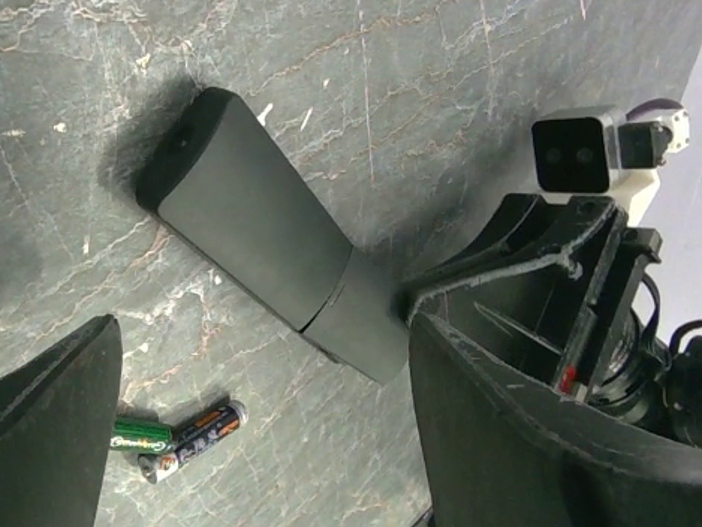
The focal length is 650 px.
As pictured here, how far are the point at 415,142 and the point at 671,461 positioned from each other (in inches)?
8.25

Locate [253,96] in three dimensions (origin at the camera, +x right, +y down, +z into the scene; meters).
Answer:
(-0.028, -0.048, 0.182)

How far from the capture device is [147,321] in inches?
7.24

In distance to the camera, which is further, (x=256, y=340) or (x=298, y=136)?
(x=256, y=340)

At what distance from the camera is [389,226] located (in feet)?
0.922

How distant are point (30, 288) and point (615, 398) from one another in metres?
0.286

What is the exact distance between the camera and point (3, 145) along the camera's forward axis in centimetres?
12.7

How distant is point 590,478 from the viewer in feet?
0.225

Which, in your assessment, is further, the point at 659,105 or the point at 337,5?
the point at 659,105

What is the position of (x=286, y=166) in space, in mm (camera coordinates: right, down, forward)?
(-20, -29, 192)

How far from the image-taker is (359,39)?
212 millimetres

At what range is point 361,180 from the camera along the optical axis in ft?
0.816

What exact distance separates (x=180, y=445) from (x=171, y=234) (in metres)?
0.076

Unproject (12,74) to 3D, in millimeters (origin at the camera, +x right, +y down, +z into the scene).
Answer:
(-69, -39, 123)

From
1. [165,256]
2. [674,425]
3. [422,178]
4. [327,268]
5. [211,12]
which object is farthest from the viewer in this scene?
[674,425]

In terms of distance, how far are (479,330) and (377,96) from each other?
111mm

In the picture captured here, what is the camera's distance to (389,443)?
391 mm

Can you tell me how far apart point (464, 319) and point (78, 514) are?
0.632 feet

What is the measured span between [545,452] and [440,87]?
8.33 inches

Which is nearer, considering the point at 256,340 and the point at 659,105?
the point at 256,340

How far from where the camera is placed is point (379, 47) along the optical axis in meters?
0.223

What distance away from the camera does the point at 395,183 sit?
271mm

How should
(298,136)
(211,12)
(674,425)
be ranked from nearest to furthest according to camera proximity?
(211,12) → (298,136) → (674,425)
